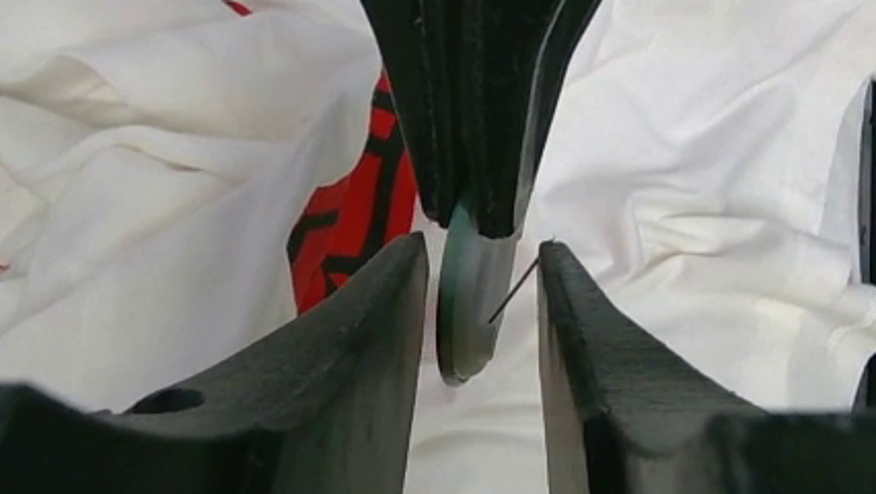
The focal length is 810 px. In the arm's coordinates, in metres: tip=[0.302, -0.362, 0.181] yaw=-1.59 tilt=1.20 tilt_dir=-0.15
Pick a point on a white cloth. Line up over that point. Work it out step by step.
White cloth: pixel (99, 132)
Going straight down, the gripper lands at: (479, 259)
Offset right in the image: about -0.086 m
Offset up in the image: about 0.048 m
Image right, in the arm's axes = (cos(yaw), sin(yaw)) = (cos(-1.59), sin(-1.59)) = (-0.019, -1.000)
Image up, in the arm's axes = (-sin(yaw), cos(yaw)) = (1.000, -0.019)
Move = offset right * image right + offset up * image up = -0.086 * (-0.019, -1.000) + 0.048 * (1.000, -0.019) = (0.050, 0.085) m
Goal = tip + move = (0.302, -0.362) + (0.050, 0.085) = (0.352, -0.277) m
Length of the move = sqrt(0.050^2 + 0.085^2) = 0.099 m
Lined up already (within 0.02 m)? 0.099 >= 0.02, so no
